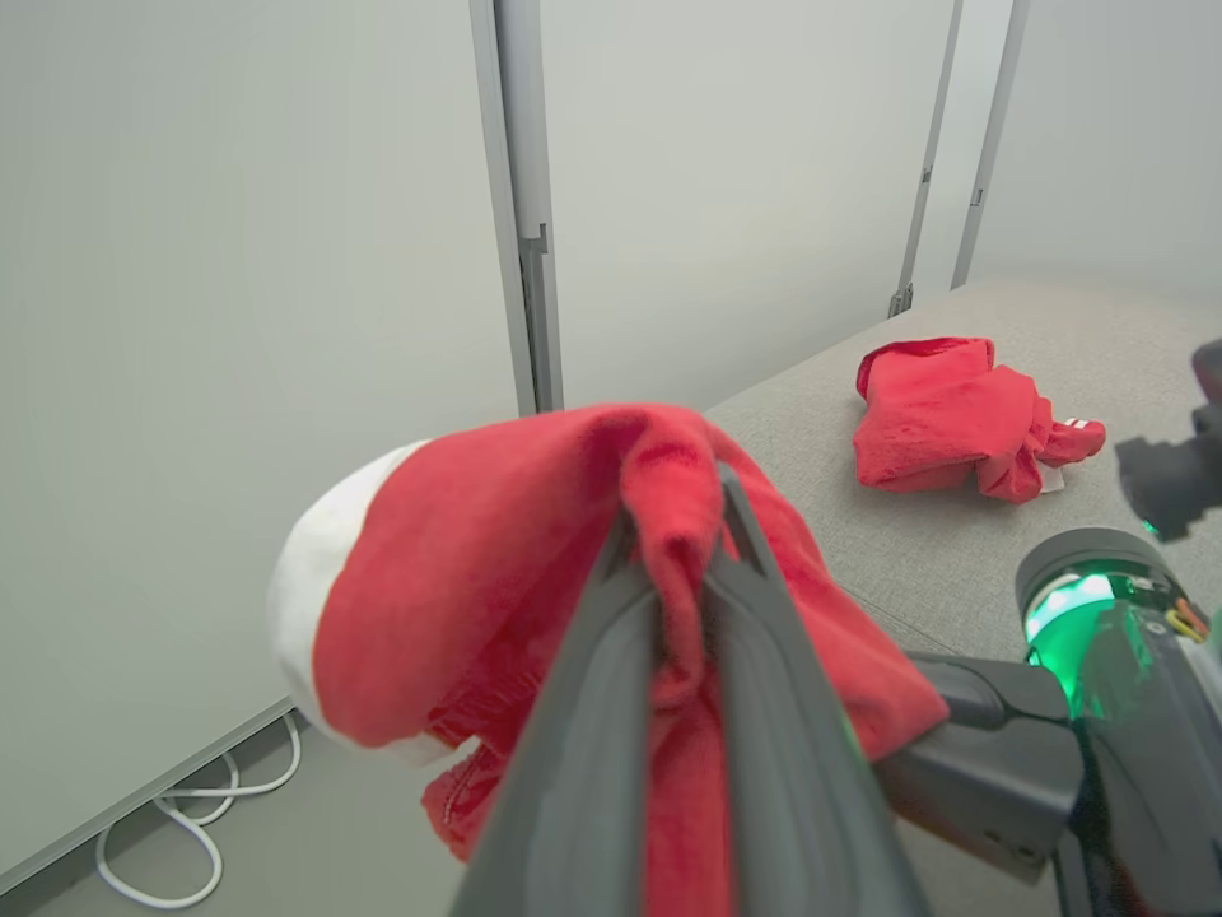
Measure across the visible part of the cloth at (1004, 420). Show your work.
Physical size ≈ 18.3 cm
Opposite edges: (866, 407), (1103, 431)
Size in pixels = √((1103 − 866)² + (431 − 407)²) = 238 px
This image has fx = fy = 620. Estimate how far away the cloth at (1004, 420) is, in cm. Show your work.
Distance = focal length × physical size / size in pixels = 620 × 18.3 / 238 = 47.7 cm
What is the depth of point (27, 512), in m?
0.433
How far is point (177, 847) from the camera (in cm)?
57.8
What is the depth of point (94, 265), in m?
0.422
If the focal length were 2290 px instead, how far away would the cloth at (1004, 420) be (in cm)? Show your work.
Distance = focal length × physical size / size in pixels = 2290 × 18.3 / 238 = 176.1 cm
